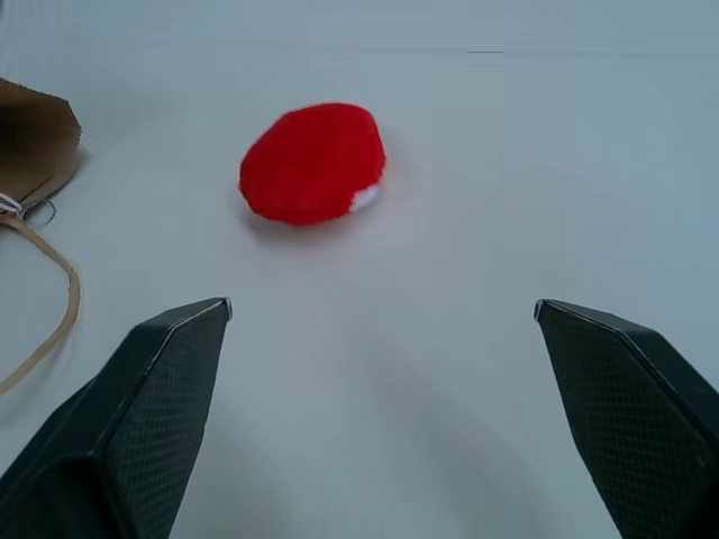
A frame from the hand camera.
**Question:** Pick the farther one: the point at (394, 409) or the red toy near (315, 162).
**Answer:** red toy near (315, 162)

**Question:** Tell me the distance from the viewpoint to the point at (51, 119). Give it in cm.
**Answer:** 21.9

**Question:** Where along the depth axis is the point at (699, 498), counting from the camera in cm?
**Answer:** 5.6

**Question:** Would the point at (367, 382) be more than 9cm from the camera in this shot? Return a boolean.
**Answer:** True

**Question:** Of the point at (196, 399) and the point at (378, 381), is the latter farther from the camera? Return a boolean.
**Answer:** True

**Question:** Give me the range from the camera to the point at (100, 447). Give it in cm.
**Answer:** 5.4

